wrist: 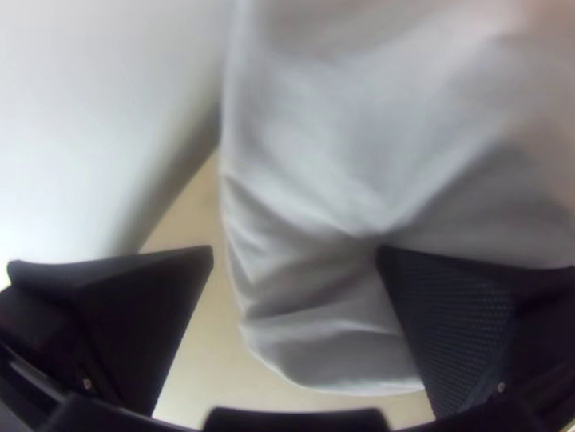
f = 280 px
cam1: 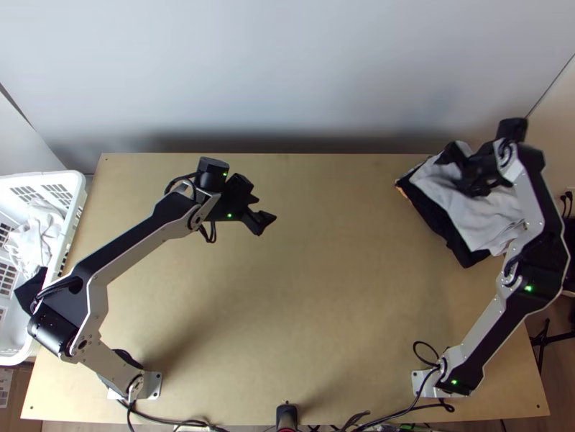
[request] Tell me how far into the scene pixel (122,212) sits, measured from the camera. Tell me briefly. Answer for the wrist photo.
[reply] Approximately 58.3 cm.
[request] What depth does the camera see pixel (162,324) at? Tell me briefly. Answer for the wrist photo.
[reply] Approximately 7.4 cm.
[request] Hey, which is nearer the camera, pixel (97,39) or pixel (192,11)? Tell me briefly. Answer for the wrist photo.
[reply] That's pixel (97,39).
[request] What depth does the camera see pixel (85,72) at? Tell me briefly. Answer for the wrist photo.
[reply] The depth is 26.5 cm.
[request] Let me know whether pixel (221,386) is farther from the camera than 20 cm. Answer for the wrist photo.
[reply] Yes.
